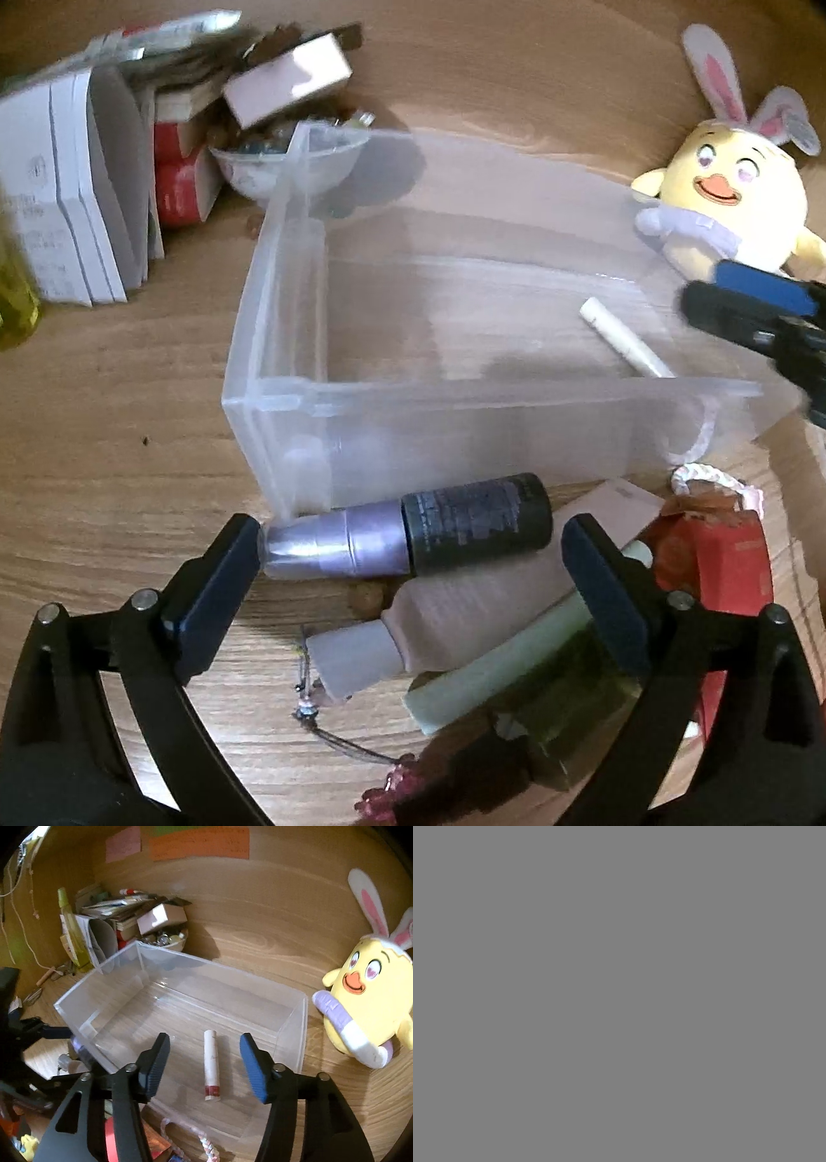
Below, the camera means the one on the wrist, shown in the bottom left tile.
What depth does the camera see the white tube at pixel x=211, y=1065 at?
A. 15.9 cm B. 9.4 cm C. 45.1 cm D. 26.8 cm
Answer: A
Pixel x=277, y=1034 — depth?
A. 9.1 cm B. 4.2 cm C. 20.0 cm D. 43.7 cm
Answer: C
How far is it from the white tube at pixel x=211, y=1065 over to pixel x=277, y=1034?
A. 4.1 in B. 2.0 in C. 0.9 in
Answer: A
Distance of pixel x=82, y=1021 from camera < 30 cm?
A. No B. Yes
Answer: B
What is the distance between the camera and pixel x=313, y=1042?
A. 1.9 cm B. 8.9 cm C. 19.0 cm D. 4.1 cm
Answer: C
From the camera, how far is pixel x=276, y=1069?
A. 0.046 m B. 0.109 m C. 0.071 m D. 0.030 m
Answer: C
